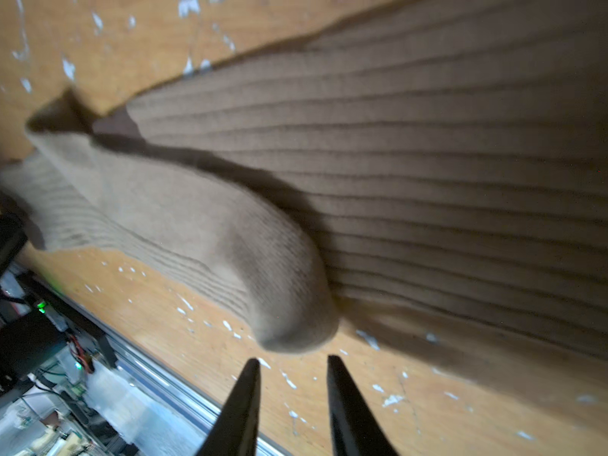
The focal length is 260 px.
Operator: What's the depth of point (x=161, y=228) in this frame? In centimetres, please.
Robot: About 10.9 cm
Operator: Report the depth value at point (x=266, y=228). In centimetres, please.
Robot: About 8.2 cm
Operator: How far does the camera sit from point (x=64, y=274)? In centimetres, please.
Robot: About 25.1 cm
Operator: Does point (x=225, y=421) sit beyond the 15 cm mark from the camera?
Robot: No
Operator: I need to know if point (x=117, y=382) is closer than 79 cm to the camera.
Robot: Yes
